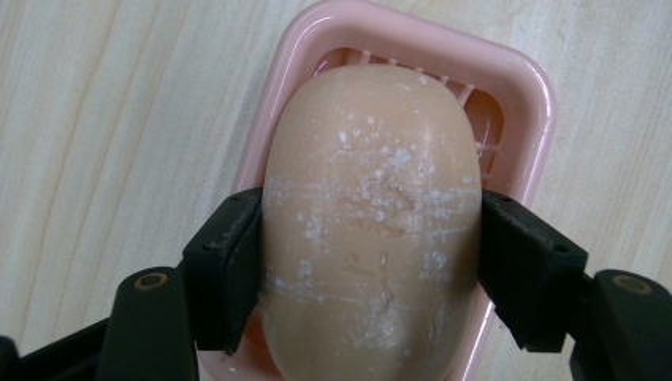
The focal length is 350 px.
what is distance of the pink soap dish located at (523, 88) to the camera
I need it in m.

0.101 m

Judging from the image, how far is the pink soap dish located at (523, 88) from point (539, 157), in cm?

2.1 cm

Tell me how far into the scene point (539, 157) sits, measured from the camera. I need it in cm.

10.1 cm

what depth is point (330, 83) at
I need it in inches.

3.2 in

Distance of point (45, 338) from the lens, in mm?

135 mm

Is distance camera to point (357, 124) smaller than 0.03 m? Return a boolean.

False

